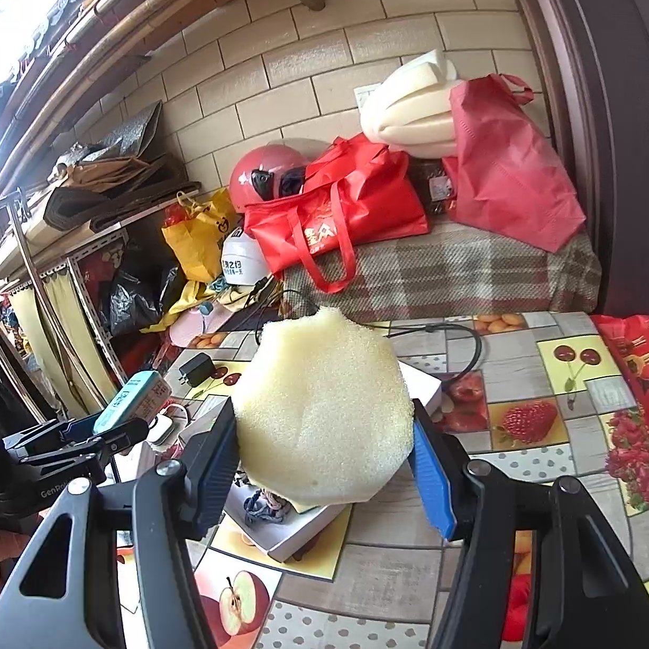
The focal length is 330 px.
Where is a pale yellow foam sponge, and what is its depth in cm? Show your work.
Position in the image: (322, 406)
Edge pixels: (236, 418), (408, 395)
Span in the image = √((408 − 236)² + (418 − 395)²) = 174 px
Real span ≈ 5.9 cm
Depth = focal length × real span / span in the image = 330 × 5.9 / 174 = 11.2 cm
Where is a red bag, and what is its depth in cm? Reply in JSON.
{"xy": [513, 186], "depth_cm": 49.2}
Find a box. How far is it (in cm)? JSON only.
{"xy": [264, 533], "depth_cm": 31.4}
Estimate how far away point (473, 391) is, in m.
0.428
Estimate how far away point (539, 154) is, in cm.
45.4
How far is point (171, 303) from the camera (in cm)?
99.8
